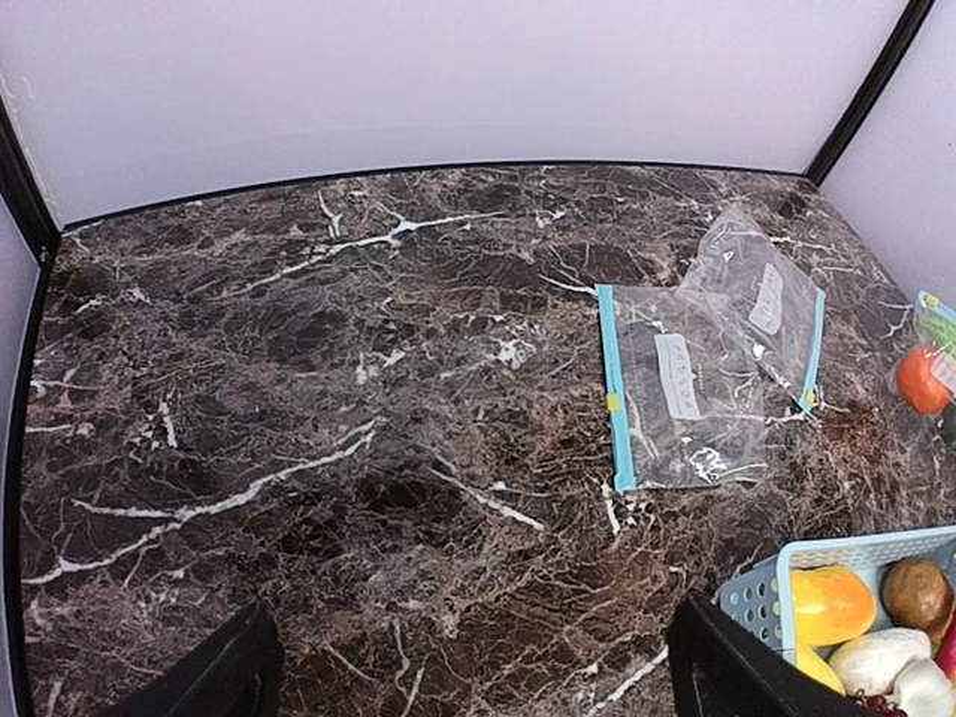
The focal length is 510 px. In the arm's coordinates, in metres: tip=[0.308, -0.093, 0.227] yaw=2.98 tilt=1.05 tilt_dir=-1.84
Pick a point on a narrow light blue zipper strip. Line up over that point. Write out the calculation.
Narrow light blue zipper strip: pixel (625, 481)
Going straight down, the gripper lands at: (407, 662)
Gap right in the image ≈ 0.152 m
Gap up in the image ≈ 0.124 m
Image right, in the arm's axes = (cos(yaw), sin(yaw)) = (cos(2.98), sin(2.98)) = (-0.987, 0.161)
Image up, in the arm's axes = (-sin(yaw), cos(yaw)) = (-0.161, -0.987)
Move = gap right × image right + gap up × image up = 0.152 × (-0.987, 0.161) + 0.124 × (-0.161, -0.987) = (-0.170, -0.098) m
Goal = tip + move = (0.308, -0.093) + (-0.170, -0.098) = (0.138, -0.191) m
Distance to move = √((-0.170)² + (-0.098)²) = 0.196 m
Lined up before moving (within 0.02 m)? 0.196 ≥ 0.02, so no
